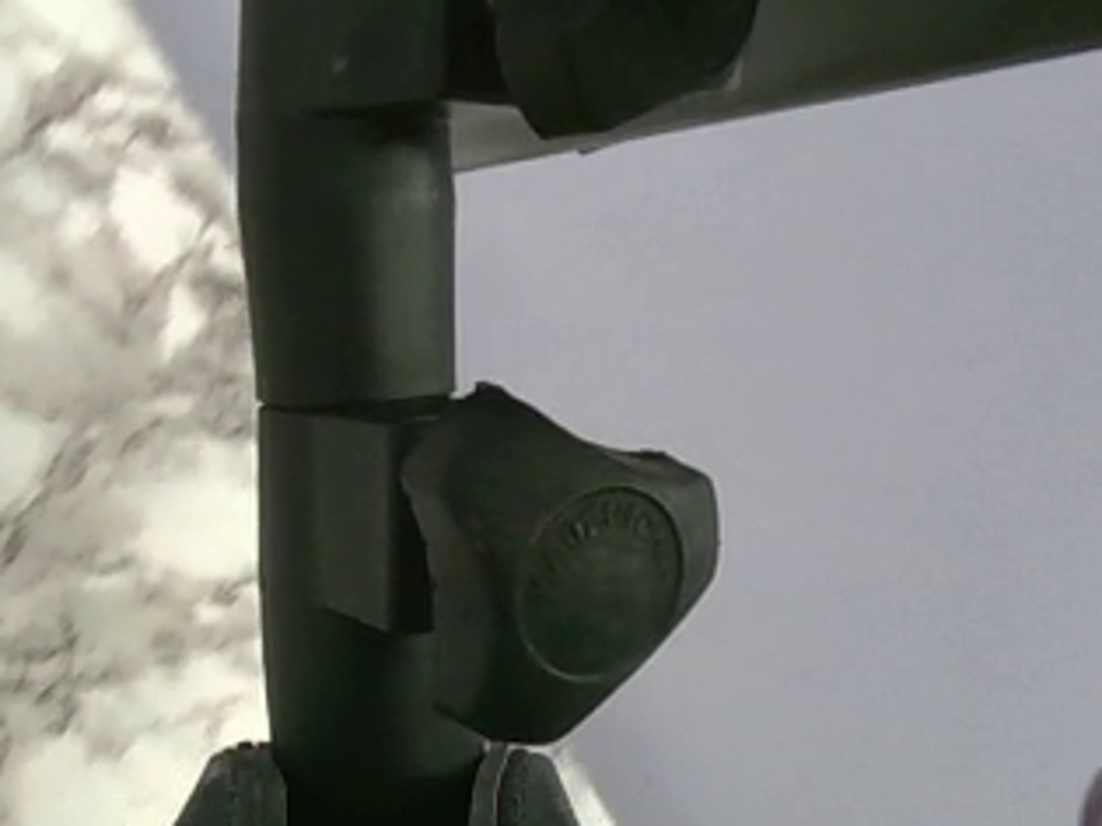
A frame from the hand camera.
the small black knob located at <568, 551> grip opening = 2.0 centimeters
